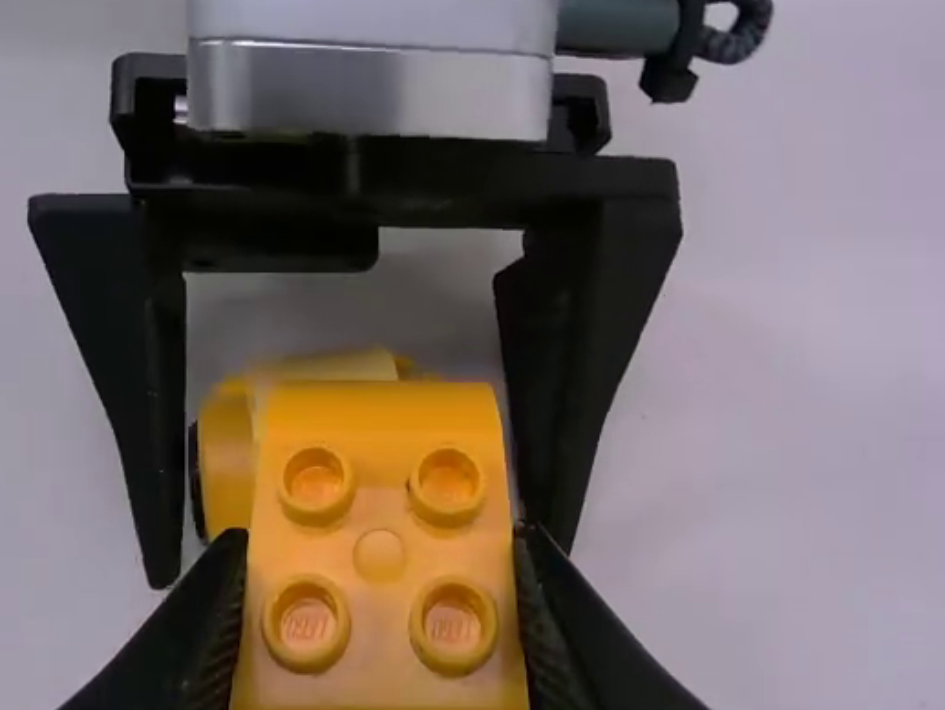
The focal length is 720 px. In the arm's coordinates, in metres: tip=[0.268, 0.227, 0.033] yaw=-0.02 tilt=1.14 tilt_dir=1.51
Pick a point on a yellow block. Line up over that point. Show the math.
Yellow block: at (381, 601)
Spot straight below the gripper: (378, 566)
Gap right in the picture: about 0.000 m
Gap up in the picture: about -0.008 m
Picture right, in the arm's axes = (cos(yaw), sin(yaw)) = (cos(-0.02), sin(-0.02)) = (1.000, -0.020)
Picture up, in the arm's axes = (-sin(yaw), cos(yaw)) = (0.020, 1.000)
Move = gap right * picture right + gap up * picture up = 0.000 * (1.000, -0.020) + (-0.008) * (0.020, 1.000) = (0.000, -0.008) m
Target = tip + move = (0.268, 0.227) + (0.000, -0.008) = (0.268, 0.219) m
Distance to move = sqrt(0.000^2 + (-0.008)^2) = 0.008 m
Already lined up (within 0.02 m)? 0.008 < 0.02, so yes
